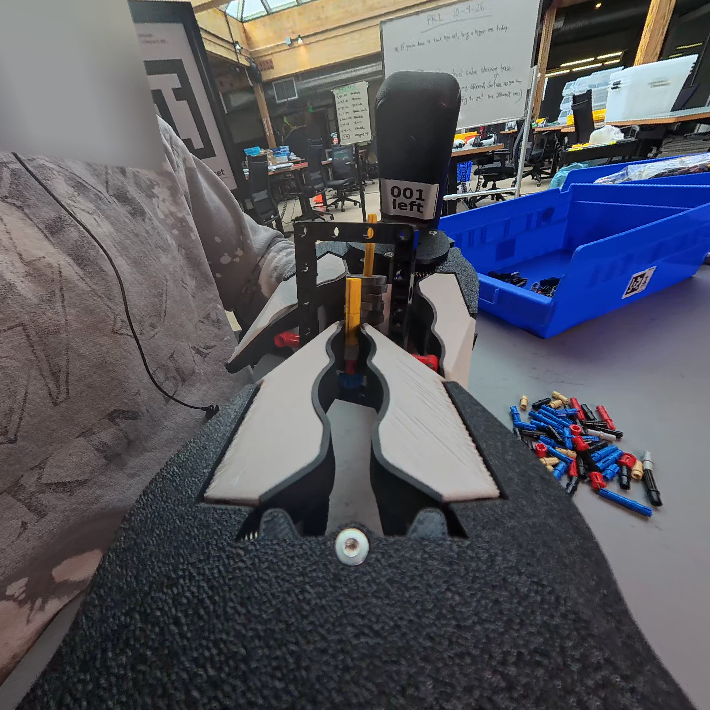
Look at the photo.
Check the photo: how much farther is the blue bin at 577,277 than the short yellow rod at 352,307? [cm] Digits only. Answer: 14.1
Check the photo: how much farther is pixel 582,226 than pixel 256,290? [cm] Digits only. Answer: 10.2
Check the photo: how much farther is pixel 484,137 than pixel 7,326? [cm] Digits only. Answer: 239.1
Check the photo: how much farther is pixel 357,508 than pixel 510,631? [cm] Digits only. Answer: 15.9
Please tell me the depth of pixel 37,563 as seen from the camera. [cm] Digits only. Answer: 16.6
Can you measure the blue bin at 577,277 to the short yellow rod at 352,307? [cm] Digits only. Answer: 25.6
